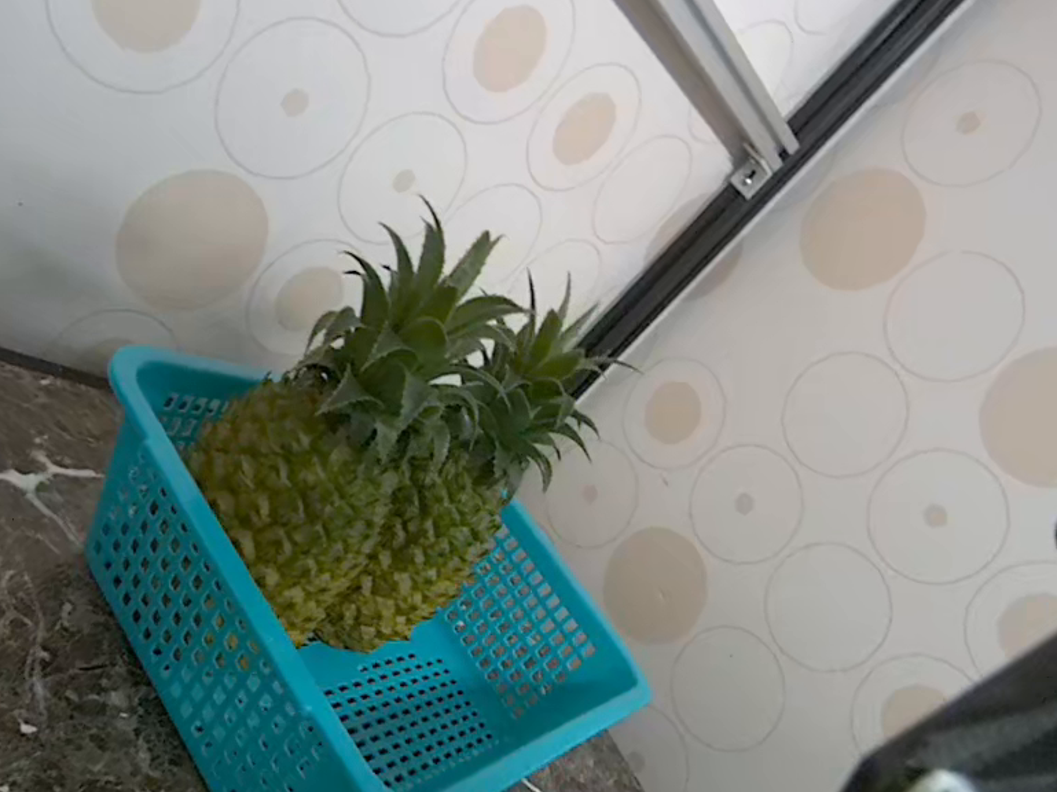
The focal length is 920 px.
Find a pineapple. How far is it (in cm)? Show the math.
Location: (518, 414)
Edges: (373, 650), (581, 326)
Apparent size = √((581 − 373)² + (650 − 326)²) = 385 px
Actual size ≈ 22.9 cm
Distance = focal length × actual size / apparent size = 920 × 22.9 / 385 = 54.7 cm
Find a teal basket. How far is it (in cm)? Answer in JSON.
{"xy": [334, 740], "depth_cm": 36.8}
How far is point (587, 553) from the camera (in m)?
0.94
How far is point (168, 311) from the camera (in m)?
0.66
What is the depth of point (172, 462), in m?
0.41
